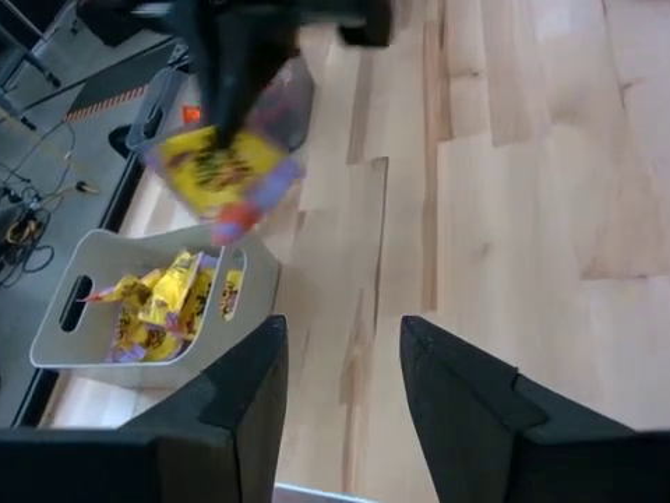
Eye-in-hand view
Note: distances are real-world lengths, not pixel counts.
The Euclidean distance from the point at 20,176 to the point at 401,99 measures 3.573 metres.
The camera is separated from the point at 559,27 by 0.398 metres.
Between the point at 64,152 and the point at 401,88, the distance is 3.343 metres.
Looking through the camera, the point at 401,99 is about 0.440 metres away.
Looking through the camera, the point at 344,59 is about 0.523 metres away.
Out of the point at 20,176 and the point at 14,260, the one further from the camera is the point at 20,176.
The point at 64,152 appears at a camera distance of 3.081 metres.
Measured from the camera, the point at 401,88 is 0.449 metres away.
